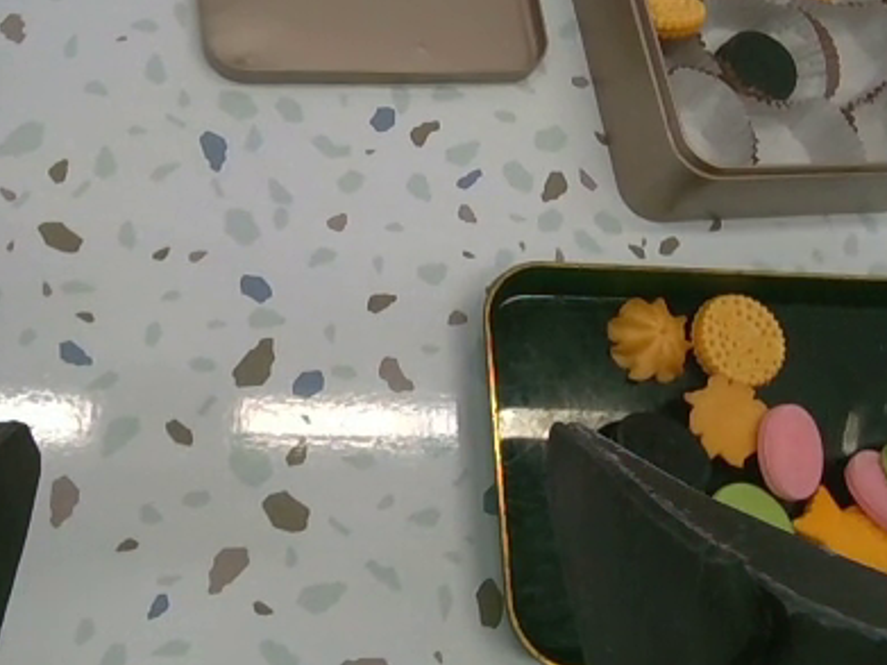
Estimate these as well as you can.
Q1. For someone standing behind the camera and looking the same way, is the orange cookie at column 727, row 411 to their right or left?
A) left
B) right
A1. B) right

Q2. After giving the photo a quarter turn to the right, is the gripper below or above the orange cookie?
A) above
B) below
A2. A) above

